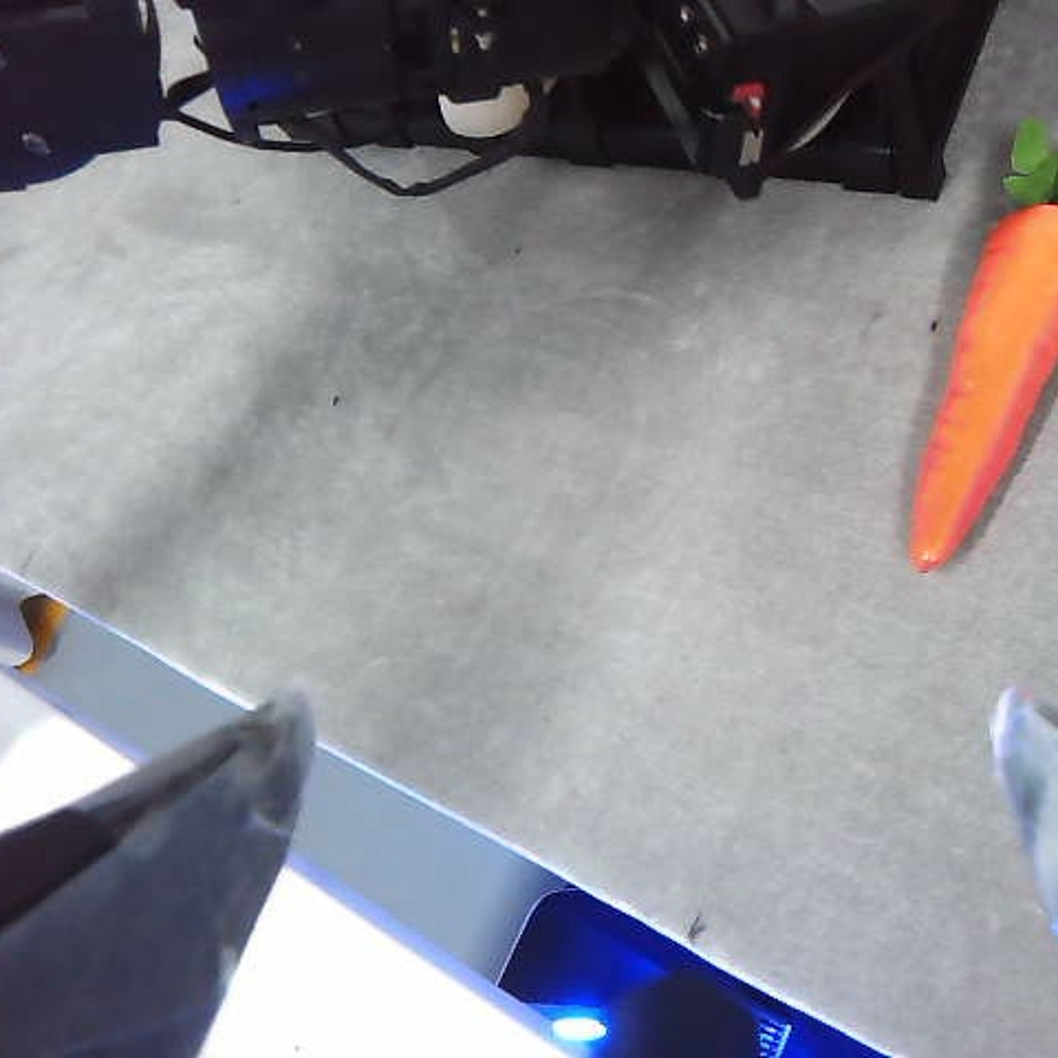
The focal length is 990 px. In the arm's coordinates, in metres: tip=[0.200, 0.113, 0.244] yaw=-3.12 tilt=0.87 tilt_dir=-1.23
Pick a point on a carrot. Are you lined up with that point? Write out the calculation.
Carrot: at (1045, 252)
Going straight down, the gripper lands at: (897, 888)
Offset right in the image ≈ 0.077 m
Offset up in the image ≈ 0.205 m
Image right, in the arm's axes = (cos(yaw), sin(yaw)) = (cos(-3.12), sin(-3.12)) = (-1.000, -0.022)
Image up, in the arm's axes = (-sin(yaw), cos(yaw)) = (0.022, -1.000)
Move = offset right · image right + offset up · image up = 0.077 · (-1.000, -0.022) + 0.205 · (0.022, -1.000) = (-0.072, -0.207) m
Target = tip + move = (0.200, 0.113) + (-0.072, -0.207) = (0.128, -0.094) m
Length of the move = √((-0.072)² + (-0.207)²) = 0.219 m
Lined up (within 0.02 m)? 0.219 ≥ 0.02, so no
